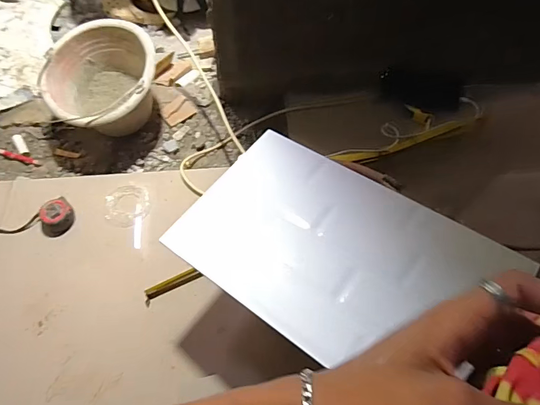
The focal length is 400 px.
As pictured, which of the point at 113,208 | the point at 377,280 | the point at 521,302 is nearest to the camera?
the point at 521,302

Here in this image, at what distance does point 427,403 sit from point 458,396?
14mm

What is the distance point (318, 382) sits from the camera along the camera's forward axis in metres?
0.217

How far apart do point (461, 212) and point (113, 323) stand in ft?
3.725

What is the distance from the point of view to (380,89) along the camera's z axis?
35.25 inches

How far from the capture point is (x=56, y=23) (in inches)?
45.75

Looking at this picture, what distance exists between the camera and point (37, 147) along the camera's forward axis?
903 millimetres

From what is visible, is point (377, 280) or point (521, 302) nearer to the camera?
point (521, 302)

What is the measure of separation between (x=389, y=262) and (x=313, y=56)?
0.510 metres

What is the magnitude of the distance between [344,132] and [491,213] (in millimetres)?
639

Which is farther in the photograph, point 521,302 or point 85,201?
point 85,201

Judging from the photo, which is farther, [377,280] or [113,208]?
[113,208]

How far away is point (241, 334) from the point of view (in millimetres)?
642

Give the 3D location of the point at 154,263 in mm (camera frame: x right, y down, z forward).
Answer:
(-216, 114, 725)

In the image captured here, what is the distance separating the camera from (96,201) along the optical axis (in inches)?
30.24

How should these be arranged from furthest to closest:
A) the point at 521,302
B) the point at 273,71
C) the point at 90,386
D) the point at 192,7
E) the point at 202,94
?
the point at 192,7
the point at 202,94
the point at 273,71
the point at 90,386
the point at 521,302

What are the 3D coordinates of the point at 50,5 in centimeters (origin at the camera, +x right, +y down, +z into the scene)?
(-67.8, -60.7, 117.3)

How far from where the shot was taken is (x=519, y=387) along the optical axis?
21.7 cm

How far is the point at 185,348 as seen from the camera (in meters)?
0.645

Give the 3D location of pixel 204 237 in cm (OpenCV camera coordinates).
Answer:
(-8.9, 4.7, 53.1)

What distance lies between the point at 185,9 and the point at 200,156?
1.580ft

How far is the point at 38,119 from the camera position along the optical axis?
92.6cm

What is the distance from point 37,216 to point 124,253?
0.610 ft
